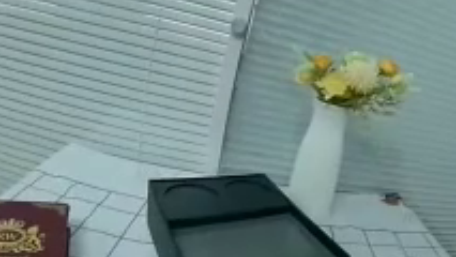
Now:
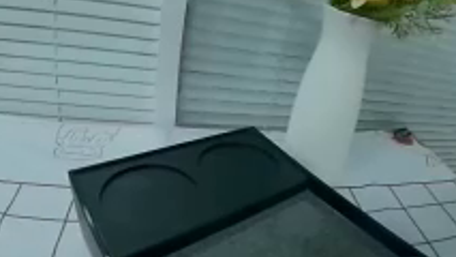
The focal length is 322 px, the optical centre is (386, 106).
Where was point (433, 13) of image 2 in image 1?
[385, 103]
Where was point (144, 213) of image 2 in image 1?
[187, 205]
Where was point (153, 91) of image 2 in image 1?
[205, 150]
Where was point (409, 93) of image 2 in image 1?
[400, 164]
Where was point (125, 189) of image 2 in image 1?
[179, 194]
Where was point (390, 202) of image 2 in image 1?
[360, 239]
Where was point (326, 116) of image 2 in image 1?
[315, 179]
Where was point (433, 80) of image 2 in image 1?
[420, 154]
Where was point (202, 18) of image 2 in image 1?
[241, 104]
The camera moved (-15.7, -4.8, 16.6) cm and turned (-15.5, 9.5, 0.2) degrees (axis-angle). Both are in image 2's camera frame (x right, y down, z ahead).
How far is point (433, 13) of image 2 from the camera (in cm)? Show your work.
In image 1: (385, 103)
Lens distortion: small
With the camera's turn undone = (385, 103) rotated by (15.5, -9.5, -0.2) degrees = (329, 13)
Disparity in x = 329 - 433 = -104 px
Pixels from centre = 329 - 386 = -57 px
Depth = (focal length × move right - pixels from centre × move ahead) / disparity = (322 × (-15.7) - (-57) × 16.6) / (-104) = (-5055.4 - (-946.2)) / (-104) = -4109.2 / (-104) = 39.5 cm
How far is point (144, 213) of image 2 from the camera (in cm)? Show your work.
In image 1: (187, 205)
Lens distortion: too large to triangulate
Depth ≈ 20.9 cm
